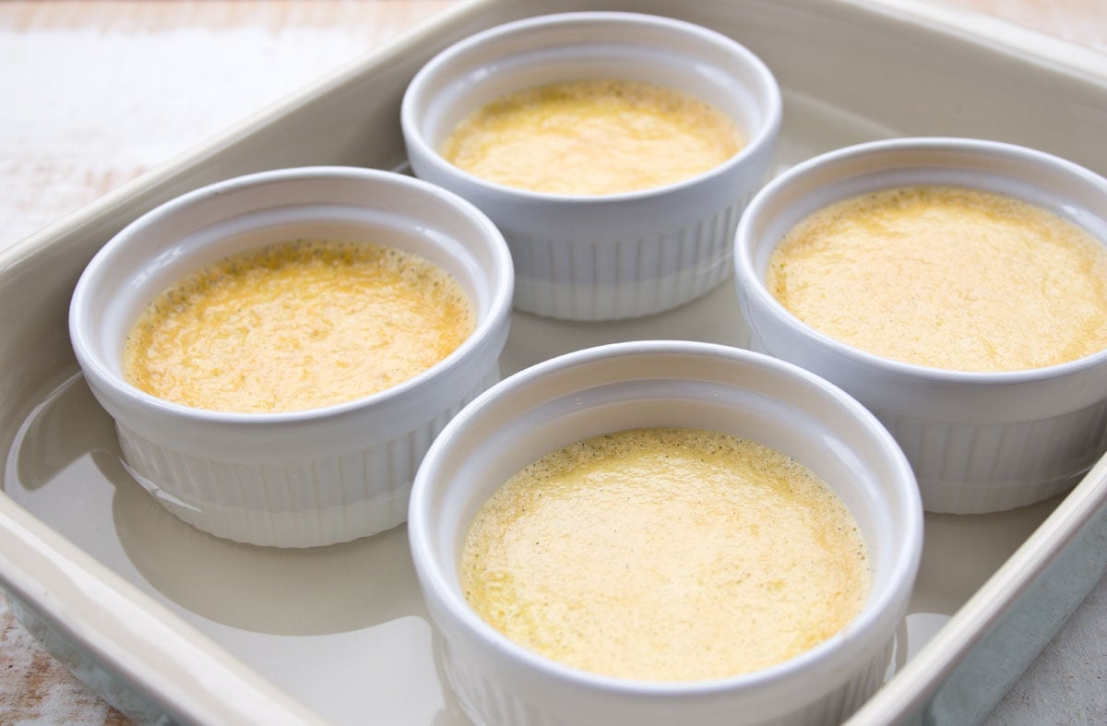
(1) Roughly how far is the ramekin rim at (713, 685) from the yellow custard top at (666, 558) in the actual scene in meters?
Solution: 0.049
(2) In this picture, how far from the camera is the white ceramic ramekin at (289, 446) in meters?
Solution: 0.392
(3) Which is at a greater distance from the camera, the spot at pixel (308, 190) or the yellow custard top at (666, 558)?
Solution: spot at pixel (308, 190)
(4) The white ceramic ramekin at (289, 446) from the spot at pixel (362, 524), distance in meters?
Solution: 0.031
